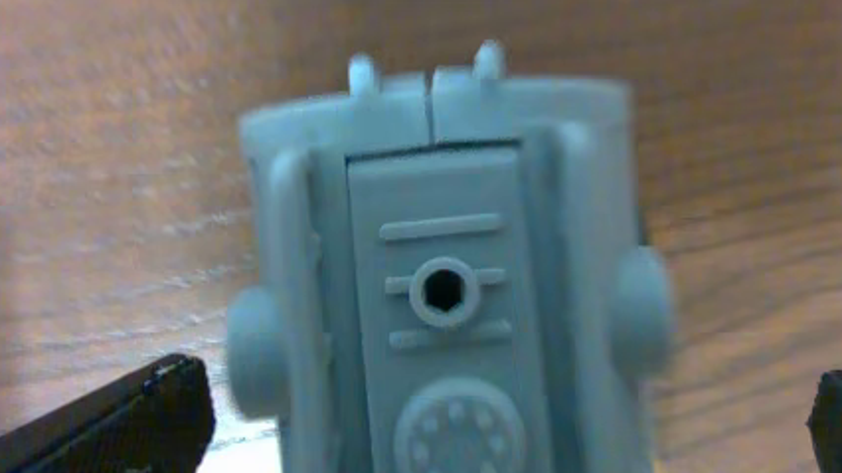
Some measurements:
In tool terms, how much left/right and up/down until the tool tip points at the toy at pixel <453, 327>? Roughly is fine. 0 cm left and 3 cm up in the tool frame.
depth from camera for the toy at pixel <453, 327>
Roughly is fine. Approximately 6 cm.
